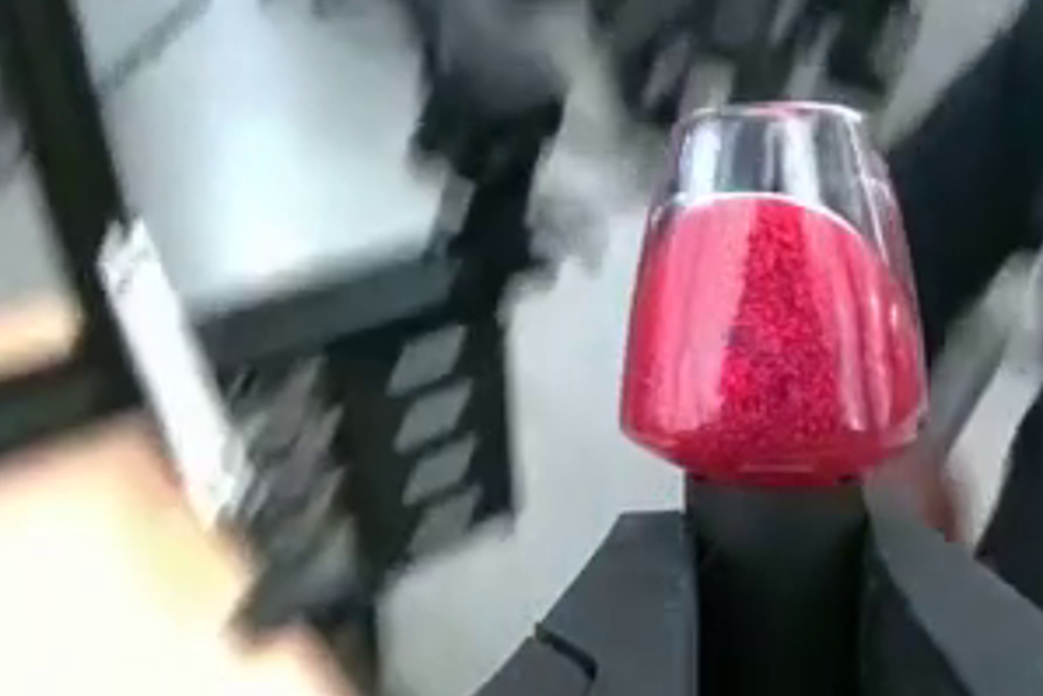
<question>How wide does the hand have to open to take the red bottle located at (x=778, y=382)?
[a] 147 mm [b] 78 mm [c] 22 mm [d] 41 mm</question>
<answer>c</answer>
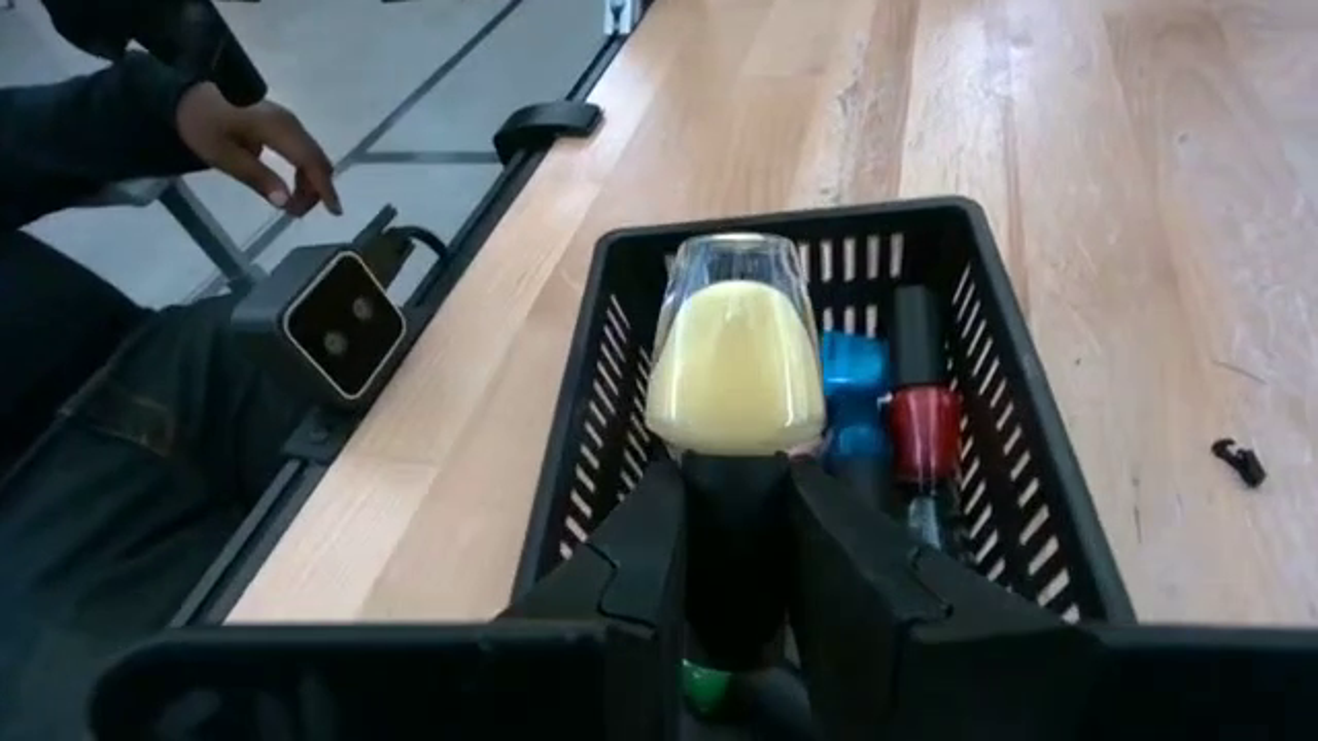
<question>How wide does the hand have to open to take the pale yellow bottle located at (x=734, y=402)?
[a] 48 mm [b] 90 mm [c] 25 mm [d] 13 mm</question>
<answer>c</answer>
